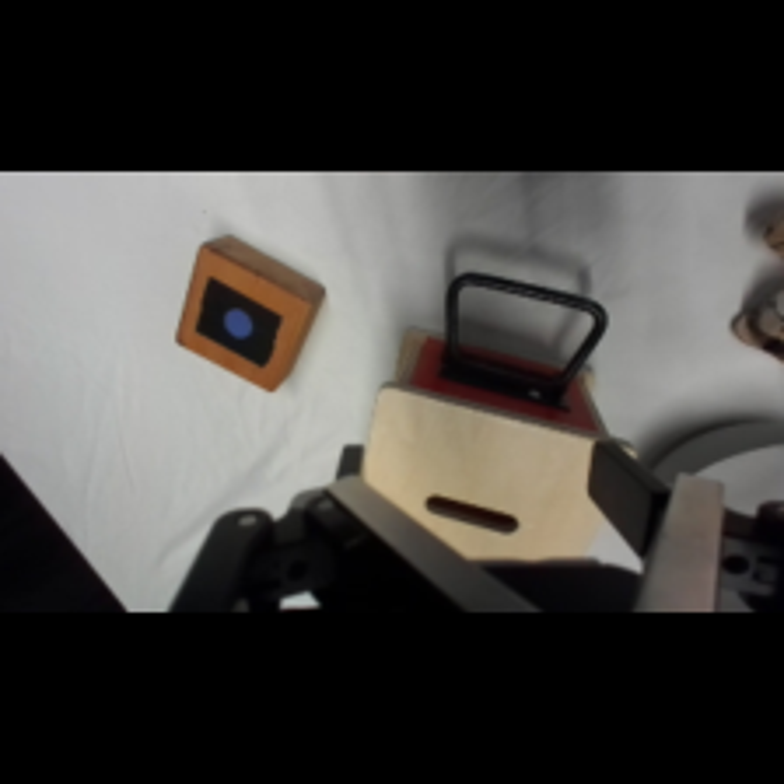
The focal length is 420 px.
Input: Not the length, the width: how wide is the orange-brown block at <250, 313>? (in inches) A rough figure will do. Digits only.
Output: 4
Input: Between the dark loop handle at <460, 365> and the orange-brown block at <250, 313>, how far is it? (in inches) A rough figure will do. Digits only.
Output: 6
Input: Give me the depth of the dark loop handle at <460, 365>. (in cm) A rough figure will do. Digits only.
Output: 29
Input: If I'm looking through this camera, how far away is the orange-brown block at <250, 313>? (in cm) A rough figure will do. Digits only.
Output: 32
